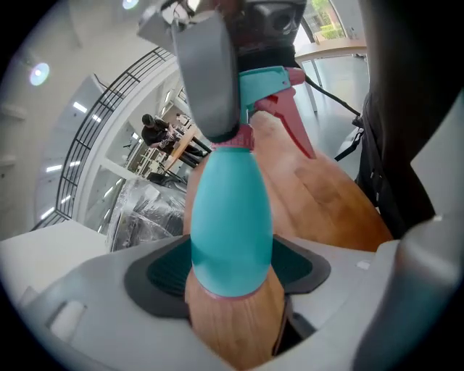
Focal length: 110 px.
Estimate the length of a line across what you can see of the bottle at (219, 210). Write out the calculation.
Real size ≈ 5.4 cm
Opposite edges: (192, 210), (270, 210)
Size in the image = 270 − 192 = 78 px
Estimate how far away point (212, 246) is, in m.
0.064
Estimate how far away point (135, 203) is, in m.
0.437
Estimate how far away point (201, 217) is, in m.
0.068
